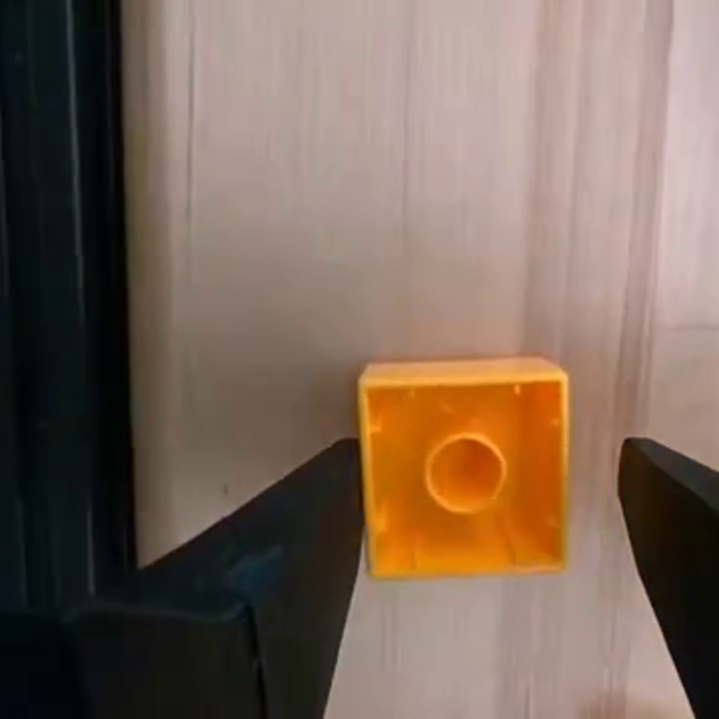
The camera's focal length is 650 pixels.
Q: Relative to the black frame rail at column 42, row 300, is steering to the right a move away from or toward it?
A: away from
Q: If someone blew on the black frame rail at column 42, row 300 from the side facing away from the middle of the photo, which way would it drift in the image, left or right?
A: right
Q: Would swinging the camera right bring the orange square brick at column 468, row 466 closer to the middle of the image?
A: yes
